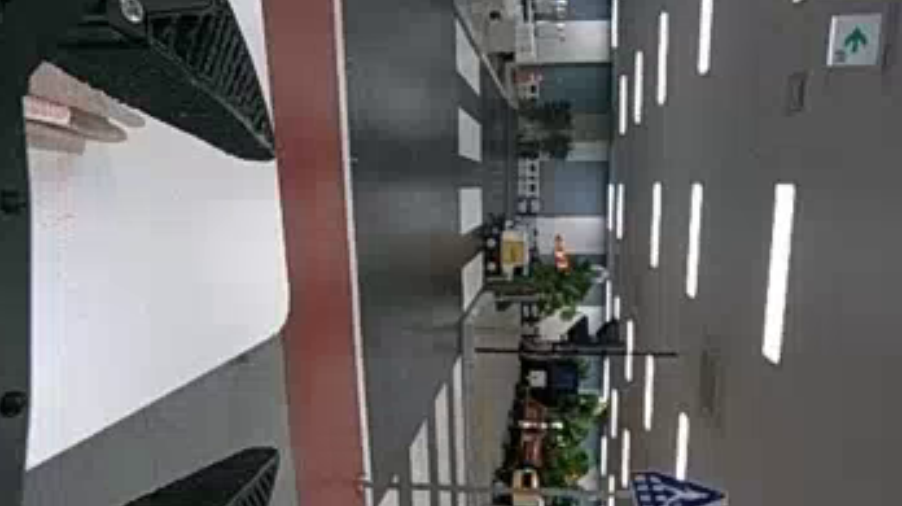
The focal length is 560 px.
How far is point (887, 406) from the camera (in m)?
2.69
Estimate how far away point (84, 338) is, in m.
0.35
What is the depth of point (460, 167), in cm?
672.0
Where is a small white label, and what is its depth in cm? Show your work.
Pixel: (856, 27)
Opposite edges: (830, 40), (879, 40)
Apparent span = 879 - 830 = 49 px
True span ≈ 21.8 cm
Distance = focal length × true span / apparent span = 560 × 21.8 / 49 = 249.1 cm
